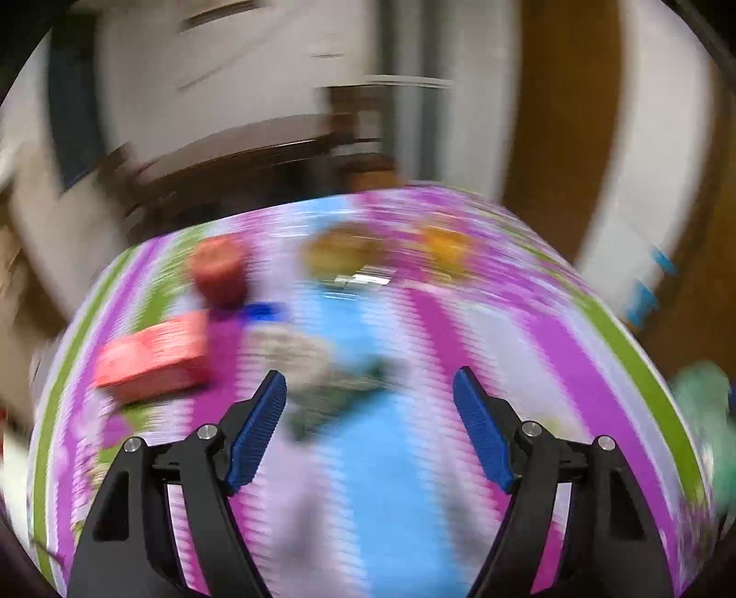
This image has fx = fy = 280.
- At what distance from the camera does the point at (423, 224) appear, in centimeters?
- Maybe 40.0 centimeters.
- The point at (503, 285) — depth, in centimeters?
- Looks like 29.7 centimeters.
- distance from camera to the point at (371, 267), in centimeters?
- Estimated at 28.8 centimeters.
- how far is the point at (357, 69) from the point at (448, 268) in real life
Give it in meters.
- About 2.051 meters apart.
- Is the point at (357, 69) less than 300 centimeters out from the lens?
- yes
